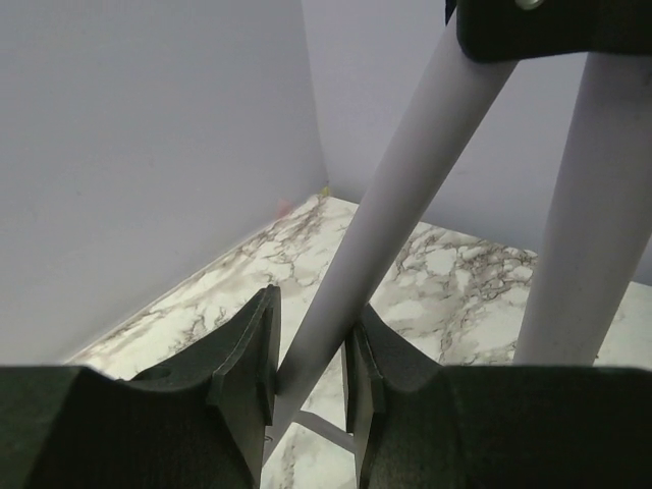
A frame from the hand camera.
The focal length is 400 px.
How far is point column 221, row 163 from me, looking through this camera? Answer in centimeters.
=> That's 56.2 centimeters.
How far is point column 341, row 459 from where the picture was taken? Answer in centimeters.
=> Point column 341, row 459 sits about 32.8 centimeters away.
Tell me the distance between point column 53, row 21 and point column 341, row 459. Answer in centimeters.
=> 47.8 centimeters
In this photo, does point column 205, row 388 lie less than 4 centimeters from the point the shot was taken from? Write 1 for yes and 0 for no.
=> 0
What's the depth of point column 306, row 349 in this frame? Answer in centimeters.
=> Approximately 11.7 centimeters.
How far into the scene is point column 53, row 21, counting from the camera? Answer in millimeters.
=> Its depth is about 375 millimeters.
